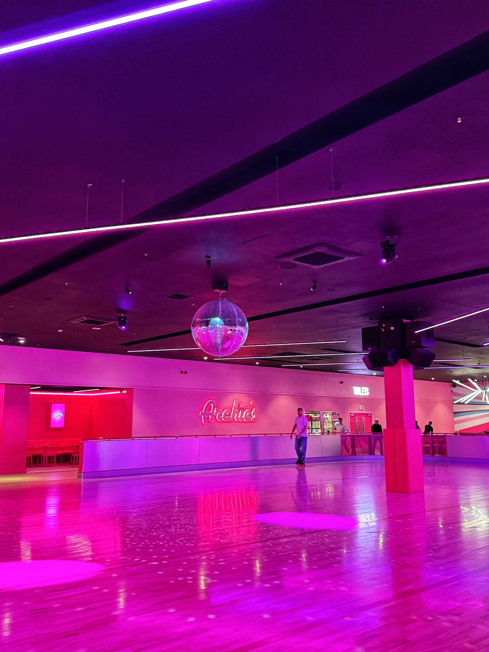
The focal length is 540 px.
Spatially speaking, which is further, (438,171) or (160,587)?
(438,171)

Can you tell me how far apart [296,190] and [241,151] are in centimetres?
97

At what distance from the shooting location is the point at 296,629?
10.8ft

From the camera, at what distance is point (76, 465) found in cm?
2054

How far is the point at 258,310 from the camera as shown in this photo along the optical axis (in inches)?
460

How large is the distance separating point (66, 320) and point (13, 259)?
4731 mm

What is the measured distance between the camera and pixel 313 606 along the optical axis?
3.72 m

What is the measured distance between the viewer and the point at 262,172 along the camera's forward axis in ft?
17.4

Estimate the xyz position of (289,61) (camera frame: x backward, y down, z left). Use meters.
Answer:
(-3.72, -1.81, -0.31)

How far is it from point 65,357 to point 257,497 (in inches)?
379

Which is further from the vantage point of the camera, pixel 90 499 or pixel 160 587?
pixel 90 499

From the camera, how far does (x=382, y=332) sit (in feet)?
39.4

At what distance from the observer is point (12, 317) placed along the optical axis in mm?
12153

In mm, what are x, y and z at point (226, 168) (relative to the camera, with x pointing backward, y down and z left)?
(-5274, -1529, 176)

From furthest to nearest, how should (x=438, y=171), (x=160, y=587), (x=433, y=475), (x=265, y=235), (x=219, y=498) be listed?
(x=433, y=475)
(x=219, y=498)
(x=265, y=235)
(x=438, y=171)
(x=160, y=587)

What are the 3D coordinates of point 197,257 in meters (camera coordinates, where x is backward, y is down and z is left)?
(-7.92, -1.00, 0.69)

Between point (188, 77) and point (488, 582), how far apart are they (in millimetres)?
4502

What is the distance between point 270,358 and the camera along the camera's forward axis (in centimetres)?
1925

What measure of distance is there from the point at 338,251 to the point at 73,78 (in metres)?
4.58

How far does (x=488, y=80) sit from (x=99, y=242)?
5.25 metres

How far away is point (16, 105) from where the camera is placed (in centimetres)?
418

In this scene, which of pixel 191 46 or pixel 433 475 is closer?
pixel 191 46

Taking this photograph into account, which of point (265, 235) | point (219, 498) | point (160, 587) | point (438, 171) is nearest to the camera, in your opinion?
point (160, 587)
